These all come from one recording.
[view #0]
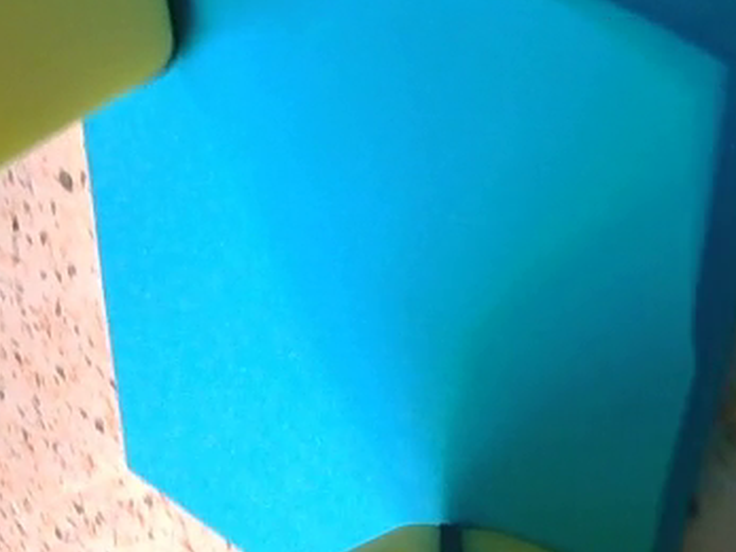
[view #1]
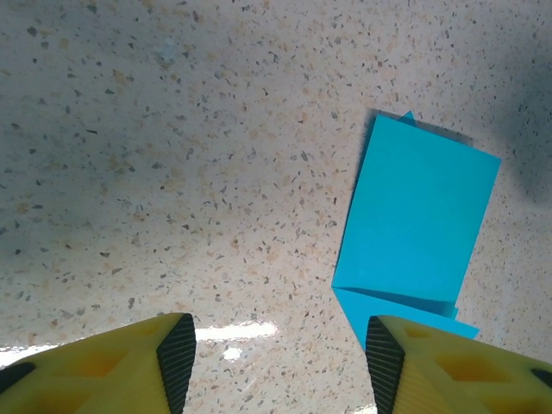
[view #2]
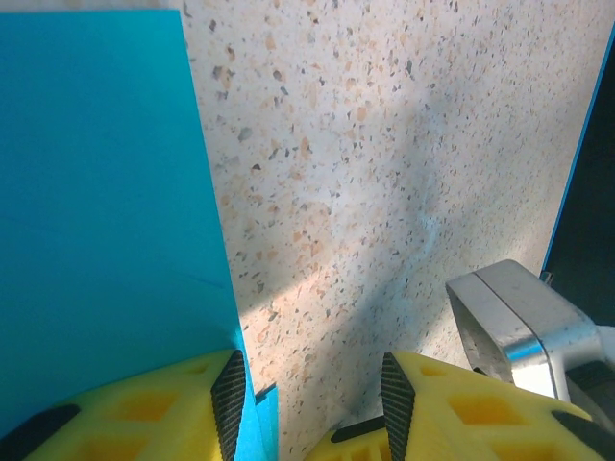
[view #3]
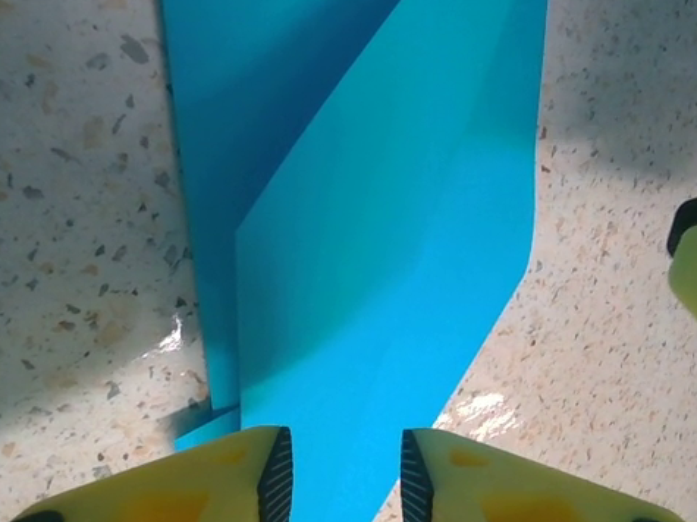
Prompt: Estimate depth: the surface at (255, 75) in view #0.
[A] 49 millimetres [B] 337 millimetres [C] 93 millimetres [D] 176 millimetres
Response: [C] 93 millimetres

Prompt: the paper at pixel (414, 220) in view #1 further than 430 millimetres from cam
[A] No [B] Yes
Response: [A] No

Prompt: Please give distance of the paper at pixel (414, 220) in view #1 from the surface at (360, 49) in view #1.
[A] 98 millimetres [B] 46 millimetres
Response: [A] 98 millimetres

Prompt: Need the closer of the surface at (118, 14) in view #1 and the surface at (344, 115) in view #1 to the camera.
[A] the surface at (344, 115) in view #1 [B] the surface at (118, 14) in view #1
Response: [B] the surface at (118, 14) in view #1

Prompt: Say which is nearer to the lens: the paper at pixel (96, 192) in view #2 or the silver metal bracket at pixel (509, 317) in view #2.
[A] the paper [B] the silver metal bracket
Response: [A] the paper

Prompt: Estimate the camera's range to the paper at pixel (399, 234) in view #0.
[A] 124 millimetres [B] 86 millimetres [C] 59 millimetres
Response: [B] 86 millimetres

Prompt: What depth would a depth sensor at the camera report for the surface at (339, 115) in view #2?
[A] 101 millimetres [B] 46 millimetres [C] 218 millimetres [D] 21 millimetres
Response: [A] 101 millimetres

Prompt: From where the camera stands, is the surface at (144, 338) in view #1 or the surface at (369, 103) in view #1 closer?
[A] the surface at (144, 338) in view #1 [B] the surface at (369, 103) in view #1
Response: [A] the surface at (144, 338) in view #1

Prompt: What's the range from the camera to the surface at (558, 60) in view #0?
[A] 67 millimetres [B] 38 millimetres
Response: [A] 67 millimetres

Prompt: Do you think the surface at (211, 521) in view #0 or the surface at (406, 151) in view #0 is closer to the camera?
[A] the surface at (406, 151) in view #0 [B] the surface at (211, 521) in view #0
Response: [A] the surface at (406, 151) in view #0

